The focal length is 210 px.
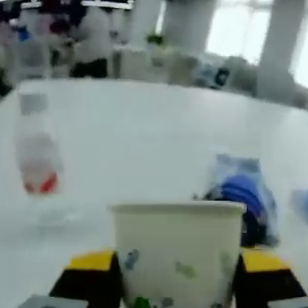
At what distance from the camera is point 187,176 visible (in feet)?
1.304

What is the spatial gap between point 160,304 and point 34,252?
212mm

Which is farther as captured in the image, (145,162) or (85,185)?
(145,162)

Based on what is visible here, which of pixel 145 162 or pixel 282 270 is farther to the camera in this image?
pixel 145 162

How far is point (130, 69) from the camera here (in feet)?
9.129

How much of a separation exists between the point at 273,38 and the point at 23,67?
130.13 inches

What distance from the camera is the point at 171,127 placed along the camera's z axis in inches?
22.98

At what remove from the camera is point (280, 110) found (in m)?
1.170

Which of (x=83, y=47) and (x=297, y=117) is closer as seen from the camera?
(x=297, y=117)

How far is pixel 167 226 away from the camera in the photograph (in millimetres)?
80

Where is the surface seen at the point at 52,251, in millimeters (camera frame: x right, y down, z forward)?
(-126, 115, 220)

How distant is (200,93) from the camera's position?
1.021 m

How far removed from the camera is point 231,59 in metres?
2.588

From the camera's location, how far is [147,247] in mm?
81

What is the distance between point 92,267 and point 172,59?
313.5 centimetres

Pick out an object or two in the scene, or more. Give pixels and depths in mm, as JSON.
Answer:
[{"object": "paper cup", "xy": [177, 278], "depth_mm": 74}]

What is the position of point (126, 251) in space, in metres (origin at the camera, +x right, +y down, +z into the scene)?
(-0.013, 0.042, 0.086)

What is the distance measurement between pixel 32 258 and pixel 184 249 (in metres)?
0.221
